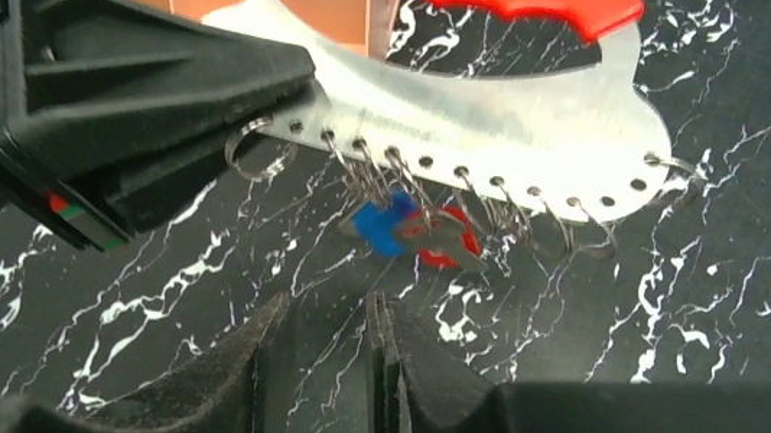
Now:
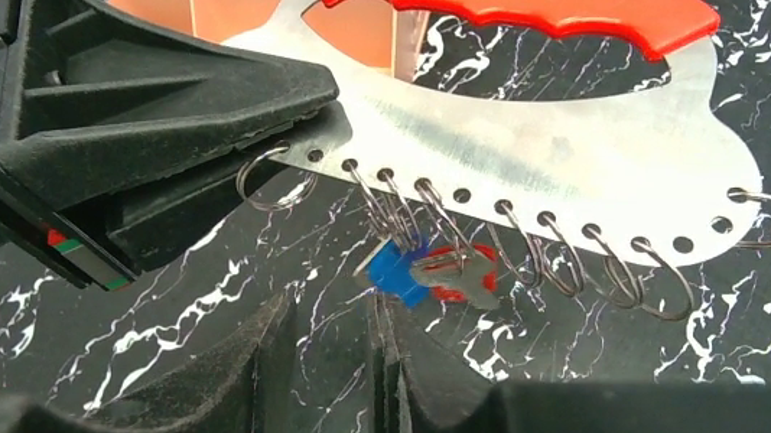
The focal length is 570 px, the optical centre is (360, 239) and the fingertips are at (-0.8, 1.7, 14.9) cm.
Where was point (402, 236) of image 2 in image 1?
[376, 197]
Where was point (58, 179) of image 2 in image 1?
[64, 151]
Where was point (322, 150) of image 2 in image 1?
[302, 123]
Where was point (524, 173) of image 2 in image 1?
[479, 143]
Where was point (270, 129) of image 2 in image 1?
[256, 104]
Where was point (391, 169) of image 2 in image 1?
[365, 139]
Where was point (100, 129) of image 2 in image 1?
[102, 105]
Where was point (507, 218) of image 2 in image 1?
[464, 182]
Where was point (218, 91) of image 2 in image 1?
[206, 69]
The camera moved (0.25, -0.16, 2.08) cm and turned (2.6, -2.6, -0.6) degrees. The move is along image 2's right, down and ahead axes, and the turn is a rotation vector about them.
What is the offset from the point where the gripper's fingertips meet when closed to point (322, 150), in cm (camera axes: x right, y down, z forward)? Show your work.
Match in image 1: (302, 123)
Lens distortion: small
Without the rotation = (302, 123) rotated by (-2.6, 2.6, 0.6) degrees = (329, 150)
Disparity in x = 329 - 322 = 7 px, too small to triangulate
Depth ~ 15.1 cm
Right of the camera = (x - centre x) * depth / focal length = (322 - 360) * 15.1 / 570 = -1.0 cm
Down from the camera = (y - centre y) * depth / focal length = (150 - 239) * 15.1 / 570 = -2.4 cm
Offset = (right, down, depth) - fingertips = (-1.0, -2.4, 15.1) - (-0.8, 1.7, 14.9) = (-0.2, -4.1, 0.2) cm
Between the fingers? no
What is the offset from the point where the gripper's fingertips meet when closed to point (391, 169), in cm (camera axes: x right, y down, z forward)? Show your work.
Match in image 1: (365, 139)
Lens distortion: small
Without the rotation = (365, 139) rotated by (-2.6, 2.6, 0.6) degrees = (392, 166)
Disparity in y = 166 - 169 = -3 px, too small to triangulate
Depth ~ 14.5 cm
Right of the camera = (x - centre x) * depth / focal length = (391 - 360) * 14.5 / 570 = 0.8 cm
Down from the camera = (y - centre y) * depth / focal length = (169 - 239) * 14.5 / 570 = -1.8 cm
Offset = (right, down, depth) - fingertips = (0.8, -1.8, 14.5) - (-0.8, 1.7, 14.9) = (1.6, -3.5, -0.4) cm
Between the fingers? no
